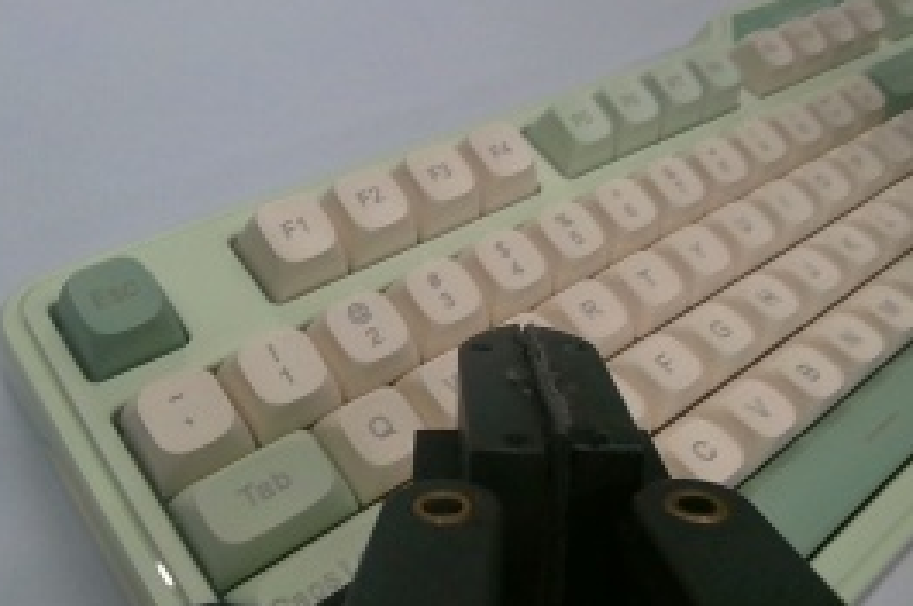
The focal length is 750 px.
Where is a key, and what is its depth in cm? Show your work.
Position in the image: (273, 373)
Opposite edges: (252, 339), (307, 426)
Apparent span = √((307 - 252)² + (426 - 339)²) = 103 px
Physical span ≈ 1.9 cm
Distance from the camera = focal length × physical span / apparent span = 750 × 1.9 / 103 = 13.8 cm
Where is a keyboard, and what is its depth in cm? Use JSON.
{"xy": [838, 235], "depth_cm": 19.7}
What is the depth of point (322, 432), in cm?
13.6
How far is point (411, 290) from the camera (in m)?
0.15
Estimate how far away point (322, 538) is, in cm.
12.5
